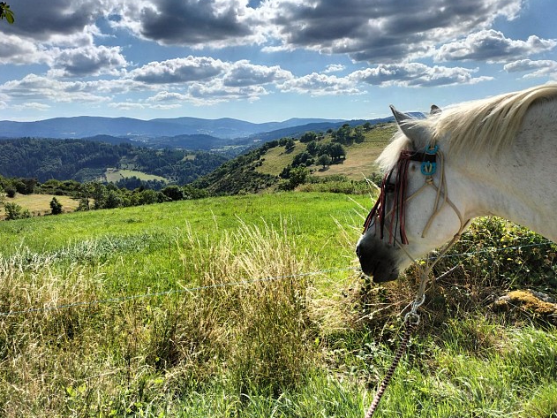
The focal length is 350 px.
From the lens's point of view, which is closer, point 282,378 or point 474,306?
point 282,378

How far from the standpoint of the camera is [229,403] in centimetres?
284

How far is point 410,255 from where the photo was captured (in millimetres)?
2013

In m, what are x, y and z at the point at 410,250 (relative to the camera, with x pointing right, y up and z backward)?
(0.76, -0.24, -2.01)

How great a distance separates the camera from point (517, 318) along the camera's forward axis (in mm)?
3955

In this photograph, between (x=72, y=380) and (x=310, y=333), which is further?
(x=310, y=333)

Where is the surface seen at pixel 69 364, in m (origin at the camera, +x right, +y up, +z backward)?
(-1.89, -1.40, -3.16)

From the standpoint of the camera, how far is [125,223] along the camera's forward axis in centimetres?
2168

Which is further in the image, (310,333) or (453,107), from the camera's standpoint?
(310,333)

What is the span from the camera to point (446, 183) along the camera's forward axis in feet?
5.84

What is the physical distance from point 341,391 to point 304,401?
30 centimetres

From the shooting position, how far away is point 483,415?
252 centimetres

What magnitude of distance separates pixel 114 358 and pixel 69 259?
23.5 ft

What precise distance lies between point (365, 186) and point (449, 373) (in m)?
28.3

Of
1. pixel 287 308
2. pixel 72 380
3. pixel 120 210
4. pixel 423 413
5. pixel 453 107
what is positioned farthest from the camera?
pixel 120 210

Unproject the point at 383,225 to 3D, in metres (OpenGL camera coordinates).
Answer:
(0.61, -0.10, -2.02)

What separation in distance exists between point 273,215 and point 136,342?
14951 mm

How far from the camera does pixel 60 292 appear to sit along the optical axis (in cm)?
424

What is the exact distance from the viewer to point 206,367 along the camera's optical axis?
350 centimetres

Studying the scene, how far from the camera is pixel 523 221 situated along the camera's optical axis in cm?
166

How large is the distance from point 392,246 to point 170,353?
2.85 m

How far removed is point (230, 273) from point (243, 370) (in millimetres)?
1392

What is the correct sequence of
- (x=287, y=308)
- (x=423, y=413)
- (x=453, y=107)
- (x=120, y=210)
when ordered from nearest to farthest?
(x=453, y=107) < (x=423, y=413) < (x=287, y=308) < (x=120, y=210)
